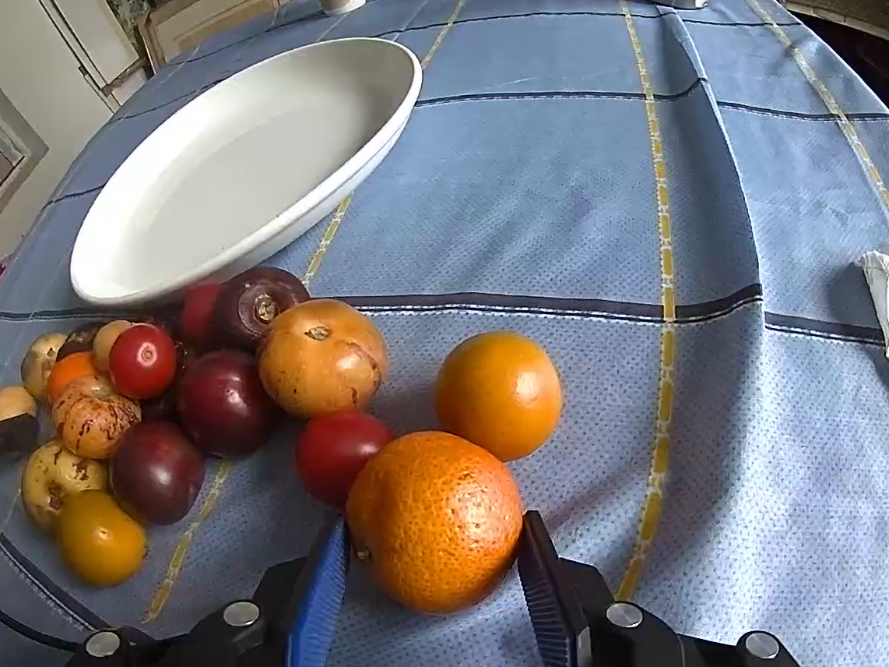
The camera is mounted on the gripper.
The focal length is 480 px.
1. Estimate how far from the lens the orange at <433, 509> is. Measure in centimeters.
10.4
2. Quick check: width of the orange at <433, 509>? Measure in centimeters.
4.2
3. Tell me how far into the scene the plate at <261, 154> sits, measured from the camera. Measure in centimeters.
27.5
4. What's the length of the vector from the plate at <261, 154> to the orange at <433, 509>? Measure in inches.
11.0
